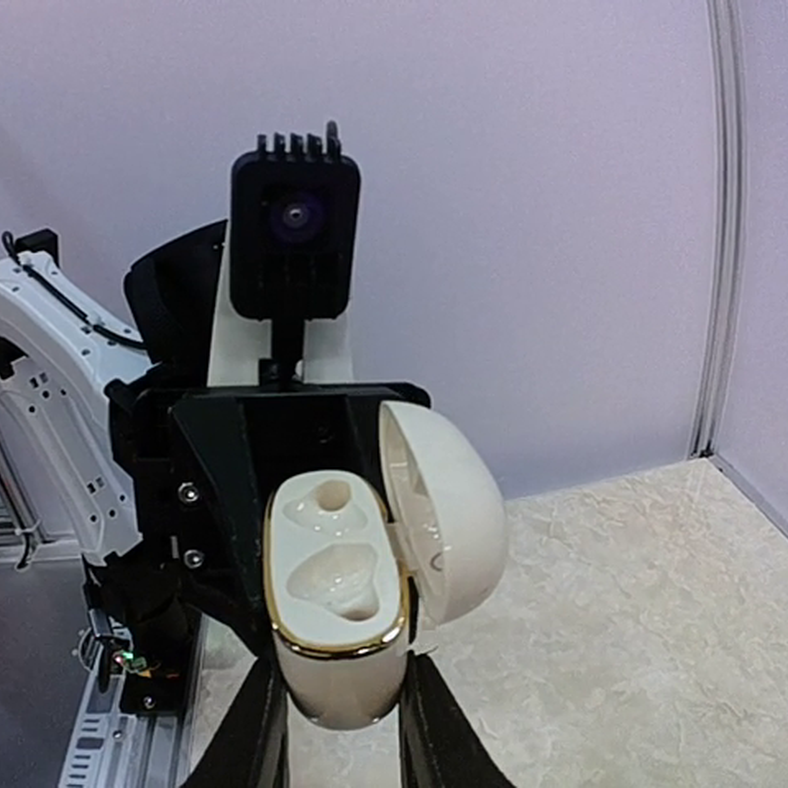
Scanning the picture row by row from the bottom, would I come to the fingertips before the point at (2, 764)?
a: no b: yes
a: no
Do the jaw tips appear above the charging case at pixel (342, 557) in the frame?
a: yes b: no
b: no
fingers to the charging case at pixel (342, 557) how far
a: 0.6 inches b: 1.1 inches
b: 1.1 inches
